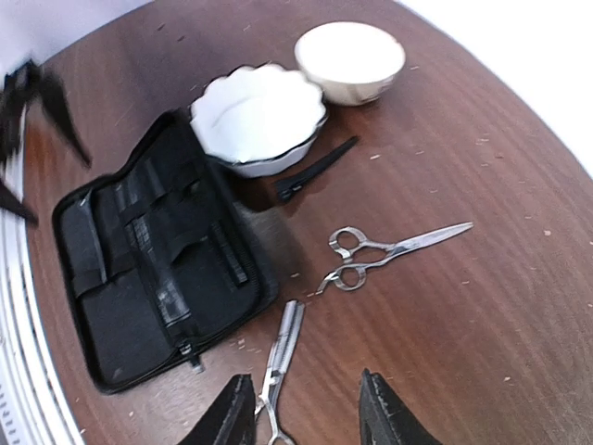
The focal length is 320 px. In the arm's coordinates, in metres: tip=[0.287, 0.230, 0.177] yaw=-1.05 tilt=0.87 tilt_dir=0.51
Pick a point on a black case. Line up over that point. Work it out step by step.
Black case: pixel (165, 269)
Where the gripper would land: (304, 374)
Error right in the picture ≈ -0.124 m
Error up in the picture ≈ 0.087 m
Picture right, in the arm's axes = (cos(yaw), sin(yaw)) = (cos(-1.05), sin(-1.05)) = (0.498, -0.867)
Picture up, in the arm's axes = (-sin(yaw), cos(yaw)) = (0.867, 0.498)
Move = error right × picture right + error up × picture up = -0.124 × (0.498, -0.867) + 0.087 × (0.867, 0.498) = (0.014, 0.151) m
Goal = tip + move = (0.287, 0.230) + (0.014, 0.151) = (0.301, 0.381) m
Length of the move = √(0.014² + 0.151²) = 0.152 m
Lined up before the move (within 0.02 m)? 0.152 ≥ 0.02, so no
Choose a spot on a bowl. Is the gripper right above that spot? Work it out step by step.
Bowl: pixel (353, 59)
Where the gripper would land: (304, 374)
Error right in the picture ≈ 0.059 m
Error up in the picture ≈ 0.305 m
Picture right, in the arm's axes = (cos(yaw), sin(yaw)) = (cos(-1.05), sin(-1.05)) = (0.498, -0.867)
Picture up, in the arm's axes = (-sin(yaw), cos(yaw)) = (0.867, 0.498)
Move = error right × picture right + error up × picture up = 0.059 × (0.498, -0.867) + 0.305 × (0.867, 0.498) = (0.294, 0.101) m
Goal = tip + move = (0.287, 0.230) + (0.294, 0.101) = (0.581, 0.331) m
Length of the move = √(0.294² + 0.101²) = 0.311 m
Lined up (within 0.02 m)? 0.311 ≥ 0.02, so no
